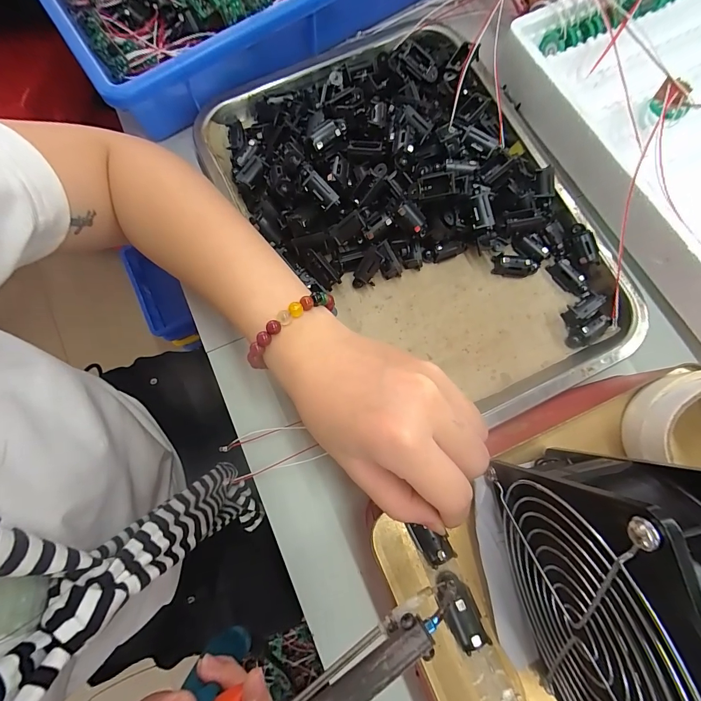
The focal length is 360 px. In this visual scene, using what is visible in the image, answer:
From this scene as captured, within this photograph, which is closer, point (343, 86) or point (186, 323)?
point (343, 86)

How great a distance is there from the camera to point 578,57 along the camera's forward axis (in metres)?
0.315

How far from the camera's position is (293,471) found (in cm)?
27.0

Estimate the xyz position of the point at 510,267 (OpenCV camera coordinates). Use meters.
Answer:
(0.130, -0.068, 0.290)

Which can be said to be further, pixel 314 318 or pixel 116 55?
pixel 116 55

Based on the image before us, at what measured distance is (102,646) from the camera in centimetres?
30.1

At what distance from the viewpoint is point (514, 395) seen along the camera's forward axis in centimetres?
26.7

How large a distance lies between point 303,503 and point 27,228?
0.240 meters

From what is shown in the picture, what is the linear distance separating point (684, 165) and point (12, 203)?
46.2 centimetres

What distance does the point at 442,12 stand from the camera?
340 mm

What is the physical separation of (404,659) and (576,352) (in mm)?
242

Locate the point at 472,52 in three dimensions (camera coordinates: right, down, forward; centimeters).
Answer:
(10.2, -24.8, 29.7)

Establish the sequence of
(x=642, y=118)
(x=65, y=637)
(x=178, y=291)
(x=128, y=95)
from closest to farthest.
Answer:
(x=65, y=637) < (x=128, y=95) < (x=642, y=118) < (x=178, y=291)

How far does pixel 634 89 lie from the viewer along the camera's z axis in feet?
0.992

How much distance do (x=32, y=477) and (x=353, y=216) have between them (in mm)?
252

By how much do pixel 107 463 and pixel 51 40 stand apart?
2.986ft

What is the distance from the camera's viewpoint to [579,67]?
317mm

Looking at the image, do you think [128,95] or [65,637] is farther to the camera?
[128,95]

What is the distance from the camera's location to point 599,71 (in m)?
0.306

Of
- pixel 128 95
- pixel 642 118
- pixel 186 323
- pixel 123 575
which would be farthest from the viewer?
pixel 186 323

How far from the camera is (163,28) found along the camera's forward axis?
308 mm

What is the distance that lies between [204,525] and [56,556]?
113mm

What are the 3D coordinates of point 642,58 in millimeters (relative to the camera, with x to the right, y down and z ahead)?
(254, -254, 312)
